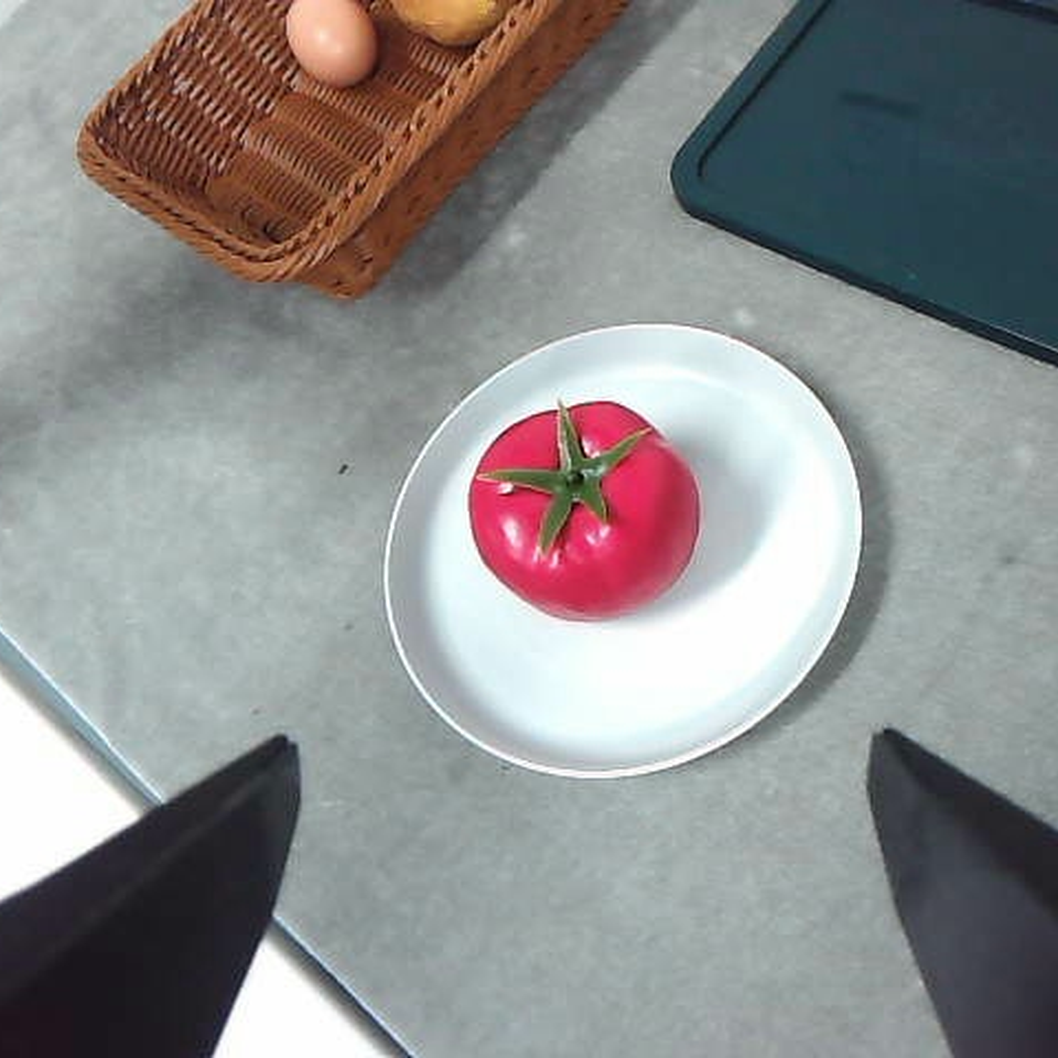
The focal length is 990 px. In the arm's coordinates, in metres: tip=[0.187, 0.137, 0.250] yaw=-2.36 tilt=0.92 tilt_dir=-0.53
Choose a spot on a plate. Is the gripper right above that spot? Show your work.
Plate: at (642, 693)
Spot straight below the gripper: (815, 959)
Error right in the image ≈ -0.051 m
Error up in the image ≈ 0.088 m
Image right, in the arm's axes = (cos(yaw), sin(yaw)) = (cos(-2.36), sin(-2.36)) = (-0.710, -0.704)
Image up, in the arm's axes = (-sin(yaw), cos(yaw)) = (0.704, -0.710)
Move = error right × image right + error up × image up = -0.051 × (-0.710, -0.704) + 0.088 × (0.704, -0.710) = (0.098, -0.027) m
Target = tip + move = (0.187, 0.137) + (0.098, -0.027) = (0.285, 0.110) m
Length of the move = √(0.098² + (-0.027)²) = 0.102 m
Lined up (within 0.02 m)? 0.102 ≥ 0.02, so no
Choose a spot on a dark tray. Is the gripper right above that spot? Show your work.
Dark tray: at (1043, 175)
Spot straight below the gripper: (815, 959)
Error right in the image ≈ 0.121 m
Error up in the image ≈ 0.283 m
Image right, in the arm's axes = (cos(yaw), sin(yaw)) = (cos(-2.36), sin(-2.36)) = (-0.710, -0.704)
Image up, in the arm's axes = (-sin(yaw), cos(yaw)) = (0.704, -0.710)
Move = error right × image right + error up × image up = 0.121 × (-0.710, -0.704) + 0.283 × (0.704, -0.710) = (0.113, -0.286) m
Target = tip + move = (0.187, 0.137) + (0.113, -0.286) = (0.300, -0.149) m
Length of the move = √(0.113² + (-0.286)²) = 0.308 m
Lined up (within 0.02 m)? 0.308 ≥ 0.02, so no
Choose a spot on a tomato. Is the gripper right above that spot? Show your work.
Tomato: at (583, 501)
Spot straight below the gripper: (815, 959)
Error right in the image ≈ -0.053 m
Error up in the image ≈ 0.133 m
Image right, in the arm's axes = (cos(yaw), sin(yaw)) = (cos(-2.36), sin(-2.36)) = (-0.710, -0.704)
Image up, in the arm's axes = (-sin(yaw), cos(yaw)) = (0.704, -0.710)
Move = error right × image right + error up × image up = -0.053 × (-0.710, -0.704) + 0.133 × (0.704, -0.710) = (0.131, -0.057) m
Target = tip + move = (0.187, 0.137) + (0.131, -0.057) = (0.318, 0.080) m
Length of the move = √(0.131² + (-0.057)²) = 0.143 m
Lined up (within 0.02 m)? 0.143 ≥ 0.02, so no
